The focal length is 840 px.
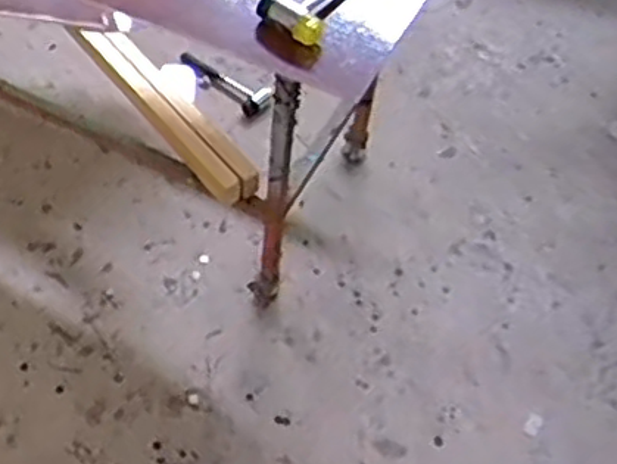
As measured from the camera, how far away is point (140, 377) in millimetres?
1760

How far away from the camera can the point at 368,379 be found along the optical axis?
183.4cm

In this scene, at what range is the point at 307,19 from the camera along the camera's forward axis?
1.221 metres

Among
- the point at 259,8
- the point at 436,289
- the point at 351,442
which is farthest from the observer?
the point at 436,289

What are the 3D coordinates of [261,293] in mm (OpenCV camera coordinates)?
(-109, 132, 1890)

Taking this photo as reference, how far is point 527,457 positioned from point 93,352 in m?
0.862

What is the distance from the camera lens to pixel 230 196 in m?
1.679

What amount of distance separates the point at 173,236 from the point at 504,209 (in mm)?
792

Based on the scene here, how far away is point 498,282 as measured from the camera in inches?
79.02

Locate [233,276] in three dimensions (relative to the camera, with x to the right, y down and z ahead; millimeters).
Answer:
(-175, 98, 1938)

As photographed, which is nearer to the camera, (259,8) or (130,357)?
(259,8)

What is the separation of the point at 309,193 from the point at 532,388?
0.631m

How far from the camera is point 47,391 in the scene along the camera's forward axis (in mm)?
1729

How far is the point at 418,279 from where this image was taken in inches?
78.31

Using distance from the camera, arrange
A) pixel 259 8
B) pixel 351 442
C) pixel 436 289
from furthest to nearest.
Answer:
pixel 436 289, pixel 351 442, pixel 259 8

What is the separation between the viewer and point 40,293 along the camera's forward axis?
1.862 metres

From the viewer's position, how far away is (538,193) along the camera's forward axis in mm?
2160

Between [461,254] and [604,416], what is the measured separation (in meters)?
0.430

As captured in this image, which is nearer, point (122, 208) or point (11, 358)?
point (11, 358)

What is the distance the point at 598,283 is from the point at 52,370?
120.6 centimetres

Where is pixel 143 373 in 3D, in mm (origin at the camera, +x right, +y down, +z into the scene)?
(-346, 292, 1768)

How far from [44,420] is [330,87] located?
940 mm

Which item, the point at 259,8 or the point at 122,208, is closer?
the point at 259,8
